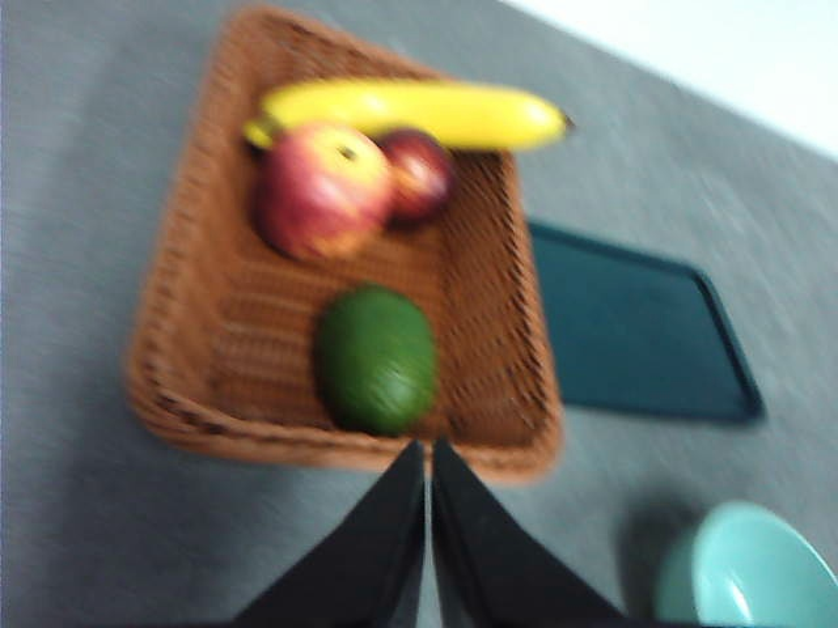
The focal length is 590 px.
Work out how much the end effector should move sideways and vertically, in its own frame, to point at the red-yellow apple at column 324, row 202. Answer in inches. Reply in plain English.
Aligning the claw with the red-yellow apple at column 324, row 202 in the gripper frame takes 2.1 in to the left and 0.8 in up.
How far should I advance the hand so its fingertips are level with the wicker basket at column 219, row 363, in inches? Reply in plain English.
The approach depth from the fingertips to the wicker basket at column 219, row 363 is about 6.2 in.
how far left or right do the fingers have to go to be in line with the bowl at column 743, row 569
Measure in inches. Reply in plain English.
Seen from the wrist camera, the bowl at column 743, row 569 is offset from the fingertips by 7.3 in to the right.
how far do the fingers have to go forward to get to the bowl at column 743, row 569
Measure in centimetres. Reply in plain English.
The approach-axis offset between the TCP and the bowl at column 743, row 569 is 17.5 cm.
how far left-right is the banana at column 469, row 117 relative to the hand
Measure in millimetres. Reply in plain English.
The lateral shift required before the jaws line up with the banana at column 469, row 117 is 24 mm to the right.
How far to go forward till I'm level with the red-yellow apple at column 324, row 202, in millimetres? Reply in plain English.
Depth-wise, along the approach, the red-yellow apple at column 324, row 202 lies in front of the fingers by 189 mm.
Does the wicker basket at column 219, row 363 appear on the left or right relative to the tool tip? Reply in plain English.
With the gripper as reference, the wicker basket at column 219, row 363 sits to the left.
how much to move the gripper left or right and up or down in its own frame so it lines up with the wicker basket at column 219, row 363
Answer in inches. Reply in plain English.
To center the wicker basket at column 219, row 363 on the tool axis, the gripper moves 4.0 in to the left and 2.1 in down.
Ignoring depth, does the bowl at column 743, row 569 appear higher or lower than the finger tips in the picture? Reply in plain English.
The bowl at column 743, row 569 is lower in the picture.
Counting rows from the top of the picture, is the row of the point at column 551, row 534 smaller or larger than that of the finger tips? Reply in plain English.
The row number is larger for the point at column 551, row 534.
